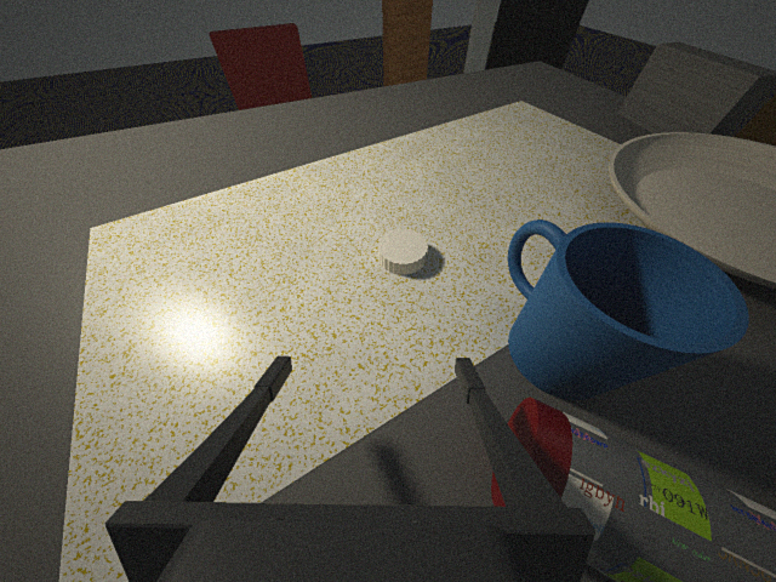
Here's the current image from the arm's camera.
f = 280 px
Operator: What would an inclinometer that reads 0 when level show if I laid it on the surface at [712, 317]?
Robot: around 87 deg
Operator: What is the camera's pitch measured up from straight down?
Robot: around 36 deg
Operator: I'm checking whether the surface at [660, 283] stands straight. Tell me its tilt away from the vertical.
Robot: around 3 deg
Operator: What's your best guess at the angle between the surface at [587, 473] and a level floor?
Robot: around 5 deg
